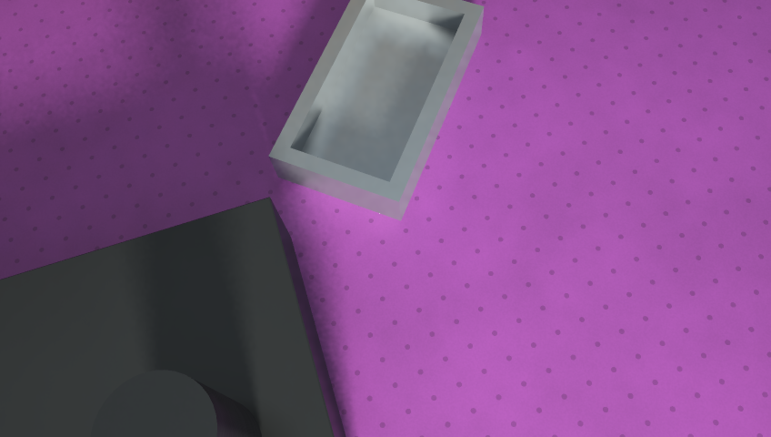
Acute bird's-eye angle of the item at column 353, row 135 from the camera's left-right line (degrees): 68
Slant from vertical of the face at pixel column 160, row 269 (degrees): 90
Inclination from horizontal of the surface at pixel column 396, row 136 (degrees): 0
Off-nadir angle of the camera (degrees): 23
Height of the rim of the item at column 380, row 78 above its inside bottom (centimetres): 1.4
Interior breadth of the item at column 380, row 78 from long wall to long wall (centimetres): 4.7
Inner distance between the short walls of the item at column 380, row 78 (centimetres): 9.3
